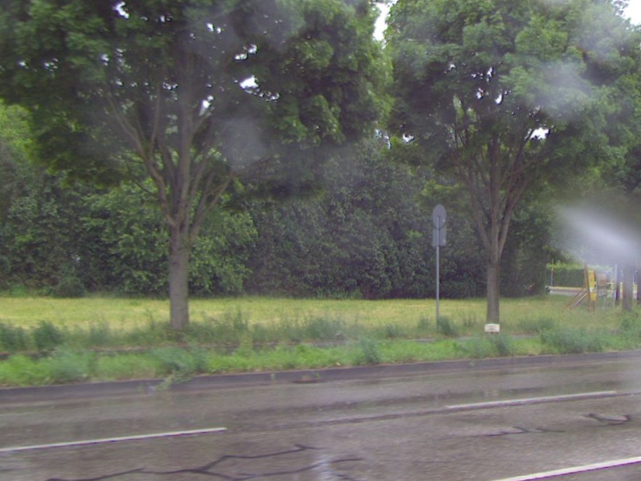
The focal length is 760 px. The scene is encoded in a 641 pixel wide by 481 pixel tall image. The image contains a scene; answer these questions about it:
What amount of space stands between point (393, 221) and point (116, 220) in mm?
21012

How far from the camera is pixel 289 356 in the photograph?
12.4 metres

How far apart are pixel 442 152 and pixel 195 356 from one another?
1176cm

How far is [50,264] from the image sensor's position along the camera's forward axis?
145 ft

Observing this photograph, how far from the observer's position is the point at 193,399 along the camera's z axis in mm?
11568

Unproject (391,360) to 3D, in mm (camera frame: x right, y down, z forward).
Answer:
(1230, 2000, 13099)

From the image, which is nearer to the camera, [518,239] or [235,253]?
[235,253]

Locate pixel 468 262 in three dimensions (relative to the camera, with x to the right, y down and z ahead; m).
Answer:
(11.04, 1.59, 56.32)

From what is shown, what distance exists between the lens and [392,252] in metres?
53.8

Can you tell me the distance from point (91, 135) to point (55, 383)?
9804mm

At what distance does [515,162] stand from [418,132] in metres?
4.83

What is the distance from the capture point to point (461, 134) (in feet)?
73.4

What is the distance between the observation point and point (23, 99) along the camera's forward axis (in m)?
14.5

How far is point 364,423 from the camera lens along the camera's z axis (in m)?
12.8

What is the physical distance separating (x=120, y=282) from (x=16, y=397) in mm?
35329

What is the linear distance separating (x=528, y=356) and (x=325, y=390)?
5.76 metres

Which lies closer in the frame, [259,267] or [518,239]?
[259,267]

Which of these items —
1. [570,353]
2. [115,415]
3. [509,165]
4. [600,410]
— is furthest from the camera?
[509,165]

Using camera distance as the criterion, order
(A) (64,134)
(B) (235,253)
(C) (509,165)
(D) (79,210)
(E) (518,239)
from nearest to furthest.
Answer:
(A) (64,134)
(C) (509,165)
(D) (79,210)
(B) (235,253)
(E) (518,239)

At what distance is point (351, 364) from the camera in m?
12.8

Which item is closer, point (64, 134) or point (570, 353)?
point (570, 353)

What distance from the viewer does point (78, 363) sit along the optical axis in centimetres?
1103

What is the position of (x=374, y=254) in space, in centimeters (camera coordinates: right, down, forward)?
(370, 94, 5198)
